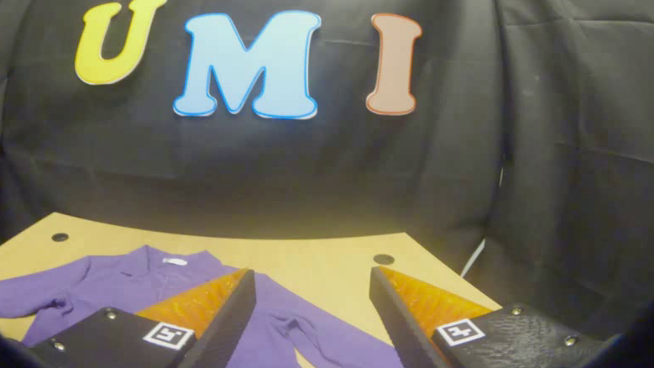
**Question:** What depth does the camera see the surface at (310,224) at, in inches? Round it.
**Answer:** The surface at (310,224) sits about 29 inches away.

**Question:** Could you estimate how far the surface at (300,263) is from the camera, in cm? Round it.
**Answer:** 61 centimetres or so.

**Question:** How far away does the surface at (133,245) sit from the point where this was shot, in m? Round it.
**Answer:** Close to 0.54 metres.

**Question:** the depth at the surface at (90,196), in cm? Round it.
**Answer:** Approximately 56 centimetres.

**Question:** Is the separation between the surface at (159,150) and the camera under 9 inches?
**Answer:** No

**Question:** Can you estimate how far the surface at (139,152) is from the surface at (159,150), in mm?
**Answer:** ~63 millimetres

